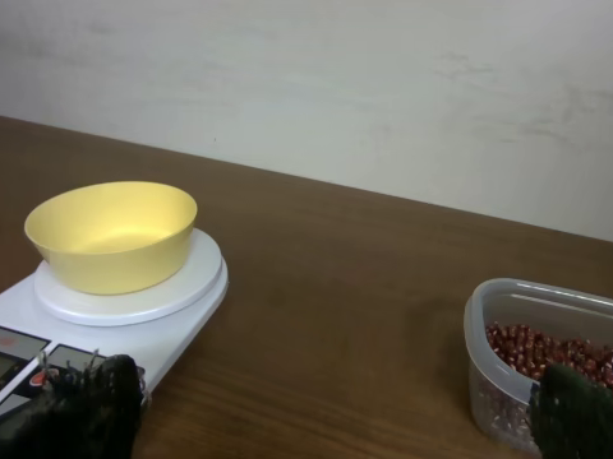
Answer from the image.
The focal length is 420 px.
Input: Should the operator aim the camera further left or right to push the bowl at pixel (109,230) out of the frame sooner?
Options: right | left
Output: right
Input: If someone accidentally deleted half the image and the bowl at pixel (109,230) survived, which half went, left or right?
Options: right | left
Output: right
